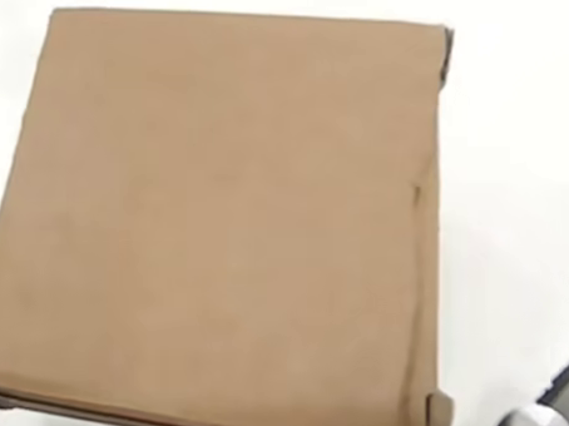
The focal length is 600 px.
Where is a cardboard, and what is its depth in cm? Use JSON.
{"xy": [211, 257], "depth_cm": 10.8}
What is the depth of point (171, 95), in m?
0.116
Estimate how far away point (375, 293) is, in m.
0.106
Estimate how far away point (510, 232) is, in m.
0.191
